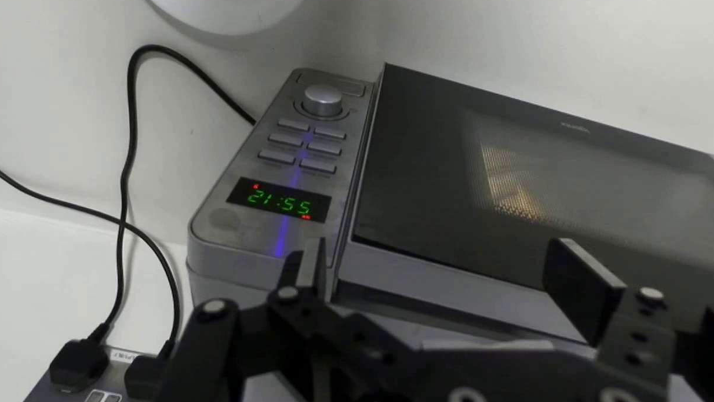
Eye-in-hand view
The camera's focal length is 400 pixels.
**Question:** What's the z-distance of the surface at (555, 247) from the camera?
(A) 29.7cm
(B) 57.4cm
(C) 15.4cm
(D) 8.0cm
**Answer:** C

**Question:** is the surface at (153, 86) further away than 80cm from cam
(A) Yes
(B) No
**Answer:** B

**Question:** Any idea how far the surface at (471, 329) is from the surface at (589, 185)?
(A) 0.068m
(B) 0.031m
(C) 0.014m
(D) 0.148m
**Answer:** D

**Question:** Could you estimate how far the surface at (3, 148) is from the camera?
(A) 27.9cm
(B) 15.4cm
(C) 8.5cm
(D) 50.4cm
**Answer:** D

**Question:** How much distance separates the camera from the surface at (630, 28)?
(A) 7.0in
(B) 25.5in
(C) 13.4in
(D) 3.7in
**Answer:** C

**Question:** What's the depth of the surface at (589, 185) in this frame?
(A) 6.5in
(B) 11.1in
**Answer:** B

